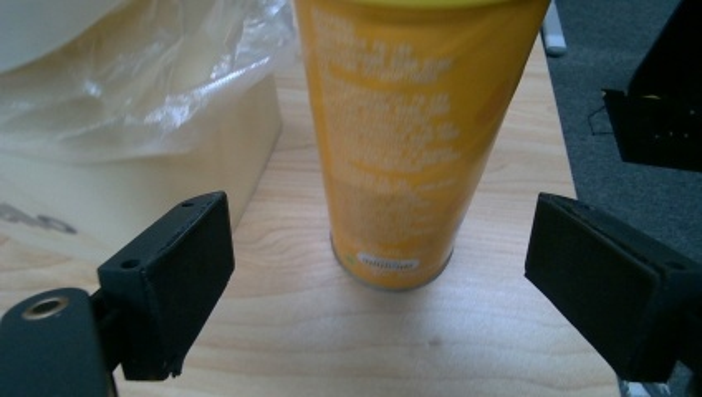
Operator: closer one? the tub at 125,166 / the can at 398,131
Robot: The can.
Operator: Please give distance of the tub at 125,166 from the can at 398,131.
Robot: Approximately 9.5 cm.
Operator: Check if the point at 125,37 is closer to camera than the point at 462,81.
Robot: No.
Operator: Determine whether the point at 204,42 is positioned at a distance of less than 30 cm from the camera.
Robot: Yes.
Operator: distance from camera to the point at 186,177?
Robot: Approximately 15.2 cm.
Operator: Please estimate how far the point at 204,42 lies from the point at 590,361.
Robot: Approximately 21.4 cm.
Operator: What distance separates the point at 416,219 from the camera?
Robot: Approximately 13.0 cm.
